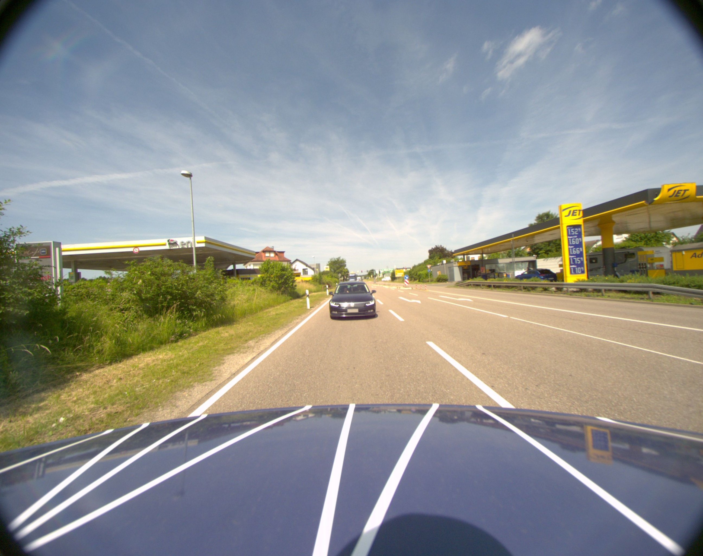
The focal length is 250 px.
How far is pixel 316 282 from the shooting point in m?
40.7

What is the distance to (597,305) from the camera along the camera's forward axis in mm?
11218

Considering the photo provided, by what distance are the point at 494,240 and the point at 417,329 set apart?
2840 centimetres

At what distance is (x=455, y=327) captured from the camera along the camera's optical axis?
7.87 m

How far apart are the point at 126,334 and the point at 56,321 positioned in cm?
126

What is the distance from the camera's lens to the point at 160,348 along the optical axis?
6657 mm

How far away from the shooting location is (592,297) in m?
13.1

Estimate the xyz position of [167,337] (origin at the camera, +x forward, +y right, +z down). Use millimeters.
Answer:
(6884, -5162, 1572)

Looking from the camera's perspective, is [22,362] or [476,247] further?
[476,247]

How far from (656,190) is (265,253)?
2186 inches

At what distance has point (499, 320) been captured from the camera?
8575 millimetres

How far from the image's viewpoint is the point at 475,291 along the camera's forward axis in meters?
23.1

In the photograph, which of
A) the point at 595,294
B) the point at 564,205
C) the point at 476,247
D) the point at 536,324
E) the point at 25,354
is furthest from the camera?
the point at 476,247

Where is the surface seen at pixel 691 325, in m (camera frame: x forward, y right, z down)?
(6.81, 9.33, 1.24)

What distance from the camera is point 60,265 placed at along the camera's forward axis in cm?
707

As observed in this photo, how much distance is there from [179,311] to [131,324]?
1.34 metres

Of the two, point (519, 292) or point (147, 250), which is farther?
point (147, 250)

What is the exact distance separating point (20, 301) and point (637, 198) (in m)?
26.4

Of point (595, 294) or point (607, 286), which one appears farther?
point (595, 294)

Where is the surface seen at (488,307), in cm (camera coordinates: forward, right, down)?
(1211, 664, 133)

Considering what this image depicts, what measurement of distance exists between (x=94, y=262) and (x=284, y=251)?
32.7m

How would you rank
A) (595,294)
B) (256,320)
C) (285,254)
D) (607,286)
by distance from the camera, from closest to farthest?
(256,320), (607,286), (595,294), (285,254)

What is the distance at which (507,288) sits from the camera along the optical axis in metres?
21.4
